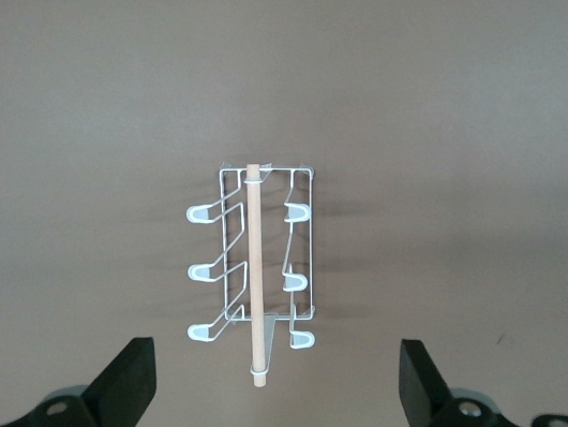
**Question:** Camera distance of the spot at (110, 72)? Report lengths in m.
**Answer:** 0.597 meters.

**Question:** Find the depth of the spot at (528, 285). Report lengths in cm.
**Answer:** 61.7 centimeters.

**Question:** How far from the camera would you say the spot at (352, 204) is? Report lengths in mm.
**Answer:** 610 millimeters.

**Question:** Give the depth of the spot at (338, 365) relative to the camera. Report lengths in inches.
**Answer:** 25.7 inches.

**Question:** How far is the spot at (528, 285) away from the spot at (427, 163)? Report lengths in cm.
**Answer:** 24.9 centimeters.

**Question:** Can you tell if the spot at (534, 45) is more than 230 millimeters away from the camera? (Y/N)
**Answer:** Y.

